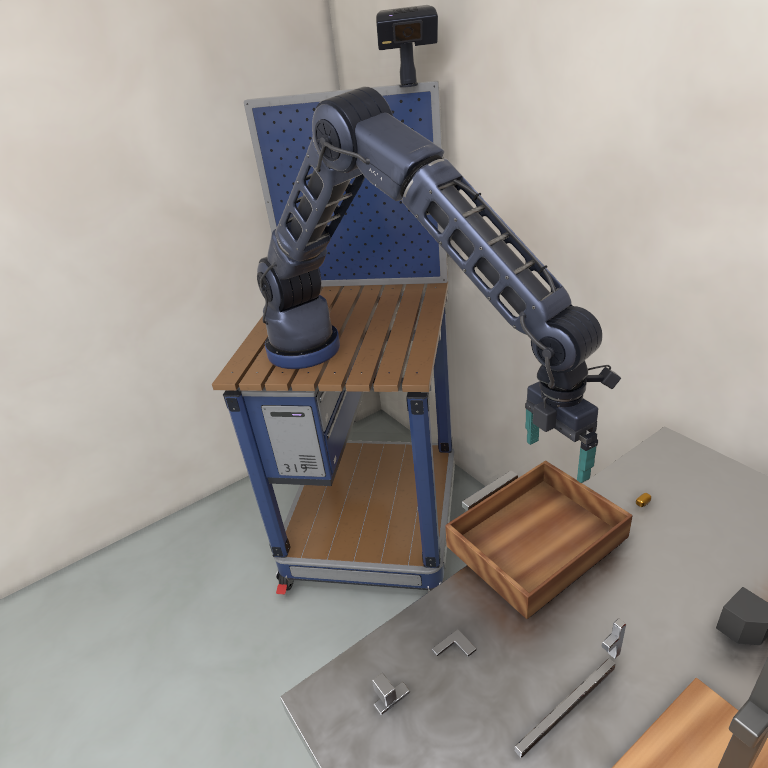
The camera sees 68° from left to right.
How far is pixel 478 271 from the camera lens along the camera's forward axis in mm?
1776

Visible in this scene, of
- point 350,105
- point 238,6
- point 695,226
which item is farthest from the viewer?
point 238,6

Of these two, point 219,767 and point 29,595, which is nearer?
point 219,767

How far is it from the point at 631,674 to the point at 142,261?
5.699ft

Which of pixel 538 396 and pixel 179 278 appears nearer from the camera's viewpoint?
pixel 538 396

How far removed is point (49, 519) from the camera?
6.593ft

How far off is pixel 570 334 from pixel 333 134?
49.4 cm

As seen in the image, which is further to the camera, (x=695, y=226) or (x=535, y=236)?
(x=535, y=236)

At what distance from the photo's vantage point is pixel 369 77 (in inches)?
72.56

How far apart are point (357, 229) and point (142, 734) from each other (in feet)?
5.176

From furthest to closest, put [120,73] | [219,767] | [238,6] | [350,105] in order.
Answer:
[238,6], [120,73], [219,767], [350,105]

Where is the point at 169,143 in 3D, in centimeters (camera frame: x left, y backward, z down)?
(65.8, -175.7, -73.8)

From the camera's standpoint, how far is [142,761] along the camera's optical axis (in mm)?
1517

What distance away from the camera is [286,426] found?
1.547 metres

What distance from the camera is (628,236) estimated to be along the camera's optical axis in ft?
4.275

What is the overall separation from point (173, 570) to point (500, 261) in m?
1.748

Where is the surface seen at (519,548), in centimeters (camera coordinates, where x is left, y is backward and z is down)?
(-22.1, -93.6, 26.9)

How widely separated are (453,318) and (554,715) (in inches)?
55.76

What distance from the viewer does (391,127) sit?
910mm

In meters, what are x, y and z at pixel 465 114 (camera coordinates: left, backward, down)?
(-0.223, -1.566, -0.737)

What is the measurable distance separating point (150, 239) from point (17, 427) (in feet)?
2.410

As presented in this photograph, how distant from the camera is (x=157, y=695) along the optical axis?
166.5 centimetres

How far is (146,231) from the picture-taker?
181.9cm
